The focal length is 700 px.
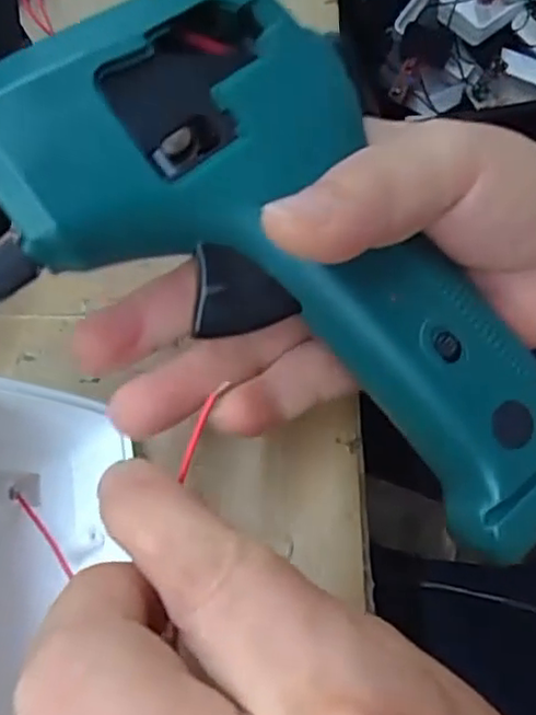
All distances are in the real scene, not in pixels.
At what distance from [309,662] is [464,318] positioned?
0.096 metres

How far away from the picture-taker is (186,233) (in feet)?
0.545

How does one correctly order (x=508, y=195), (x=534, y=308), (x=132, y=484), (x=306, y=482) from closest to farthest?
(x=132, y=484) → (x=508, y=195) → (x=534, y=308) → (x=306, y=482)

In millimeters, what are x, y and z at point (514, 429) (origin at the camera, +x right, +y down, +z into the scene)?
(62, 18, 177)

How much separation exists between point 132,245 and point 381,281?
2.37 inches

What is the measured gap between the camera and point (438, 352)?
17.3 centimetres

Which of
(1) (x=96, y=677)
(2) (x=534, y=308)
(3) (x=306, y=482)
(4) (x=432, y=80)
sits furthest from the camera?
(4) (x=432, y=80)

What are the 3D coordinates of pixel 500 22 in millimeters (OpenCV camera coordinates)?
(220, -316, 635)

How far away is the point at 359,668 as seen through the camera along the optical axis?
0.364ft

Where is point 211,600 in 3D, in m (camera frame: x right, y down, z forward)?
(-0.010, 0.041, 0.124)

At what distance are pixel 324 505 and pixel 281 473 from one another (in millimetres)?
16

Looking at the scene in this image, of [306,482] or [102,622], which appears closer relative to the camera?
[102,622]

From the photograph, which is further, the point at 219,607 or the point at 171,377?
the point at 171,377

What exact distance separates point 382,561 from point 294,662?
28.0cm

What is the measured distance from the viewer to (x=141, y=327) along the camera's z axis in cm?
19.7

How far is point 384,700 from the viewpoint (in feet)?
0.351

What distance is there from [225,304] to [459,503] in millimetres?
79

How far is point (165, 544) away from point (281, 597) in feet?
0.082

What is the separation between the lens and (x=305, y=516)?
0.208 m

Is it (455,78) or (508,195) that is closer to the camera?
(508,195)

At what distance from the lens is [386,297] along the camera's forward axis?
6.72 inches

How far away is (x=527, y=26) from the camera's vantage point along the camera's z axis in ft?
2.038

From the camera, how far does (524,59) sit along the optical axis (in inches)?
25.63
